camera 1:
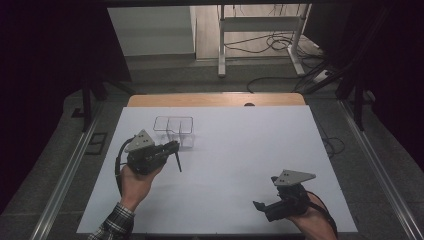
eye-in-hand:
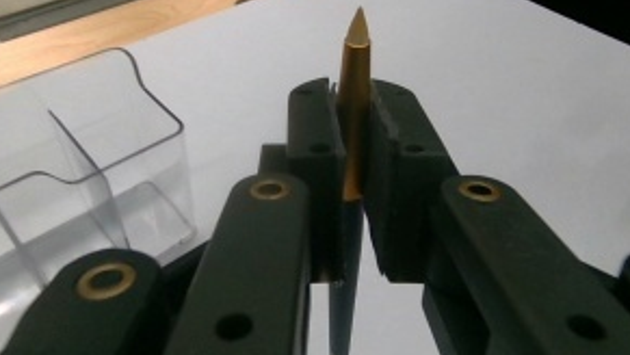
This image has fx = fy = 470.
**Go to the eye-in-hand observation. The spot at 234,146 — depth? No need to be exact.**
About 0.34 metres

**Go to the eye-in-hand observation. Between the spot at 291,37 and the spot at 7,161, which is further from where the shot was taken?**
The spot at 291,37

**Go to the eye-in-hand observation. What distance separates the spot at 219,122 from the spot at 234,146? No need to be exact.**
About 0.03 metres

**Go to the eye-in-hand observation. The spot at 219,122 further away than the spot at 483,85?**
No

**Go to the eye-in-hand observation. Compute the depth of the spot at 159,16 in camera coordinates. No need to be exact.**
About 0.49 metres

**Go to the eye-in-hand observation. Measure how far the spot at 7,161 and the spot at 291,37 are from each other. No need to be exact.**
About 0.28 metres

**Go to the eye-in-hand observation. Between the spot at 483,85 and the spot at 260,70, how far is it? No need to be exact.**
About 0.20 metres

